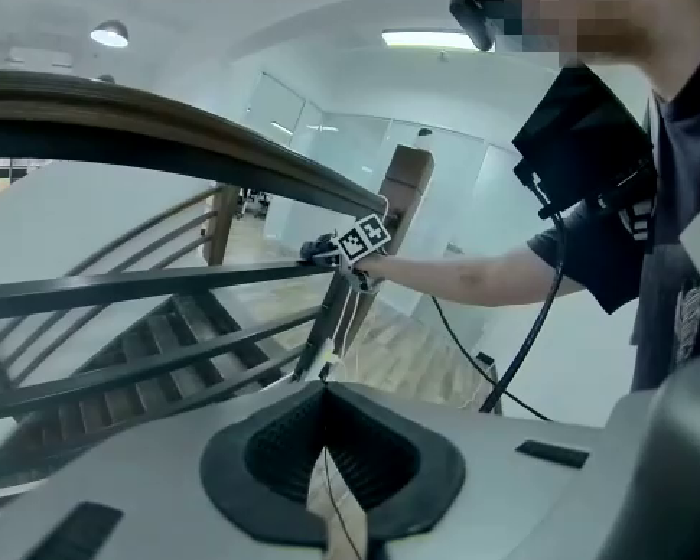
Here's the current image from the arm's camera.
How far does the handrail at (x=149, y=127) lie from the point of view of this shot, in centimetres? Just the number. 13.1
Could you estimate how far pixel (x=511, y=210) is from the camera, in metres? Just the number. 2.049
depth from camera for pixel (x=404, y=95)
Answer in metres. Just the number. 2.286
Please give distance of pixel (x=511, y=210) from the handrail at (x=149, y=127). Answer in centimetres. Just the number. 278.7
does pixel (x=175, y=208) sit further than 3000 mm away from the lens No
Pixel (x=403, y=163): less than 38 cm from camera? No
